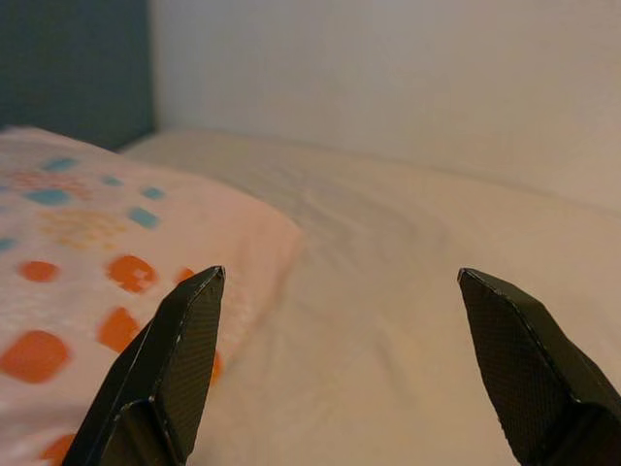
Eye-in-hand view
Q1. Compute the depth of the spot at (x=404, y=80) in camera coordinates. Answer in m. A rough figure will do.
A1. Around 0.80 metres.

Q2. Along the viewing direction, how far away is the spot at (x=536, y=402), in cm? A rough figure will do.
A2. 8 centimetres or so.

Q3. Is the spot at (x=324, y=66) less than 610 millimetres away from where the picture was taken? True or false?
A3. False

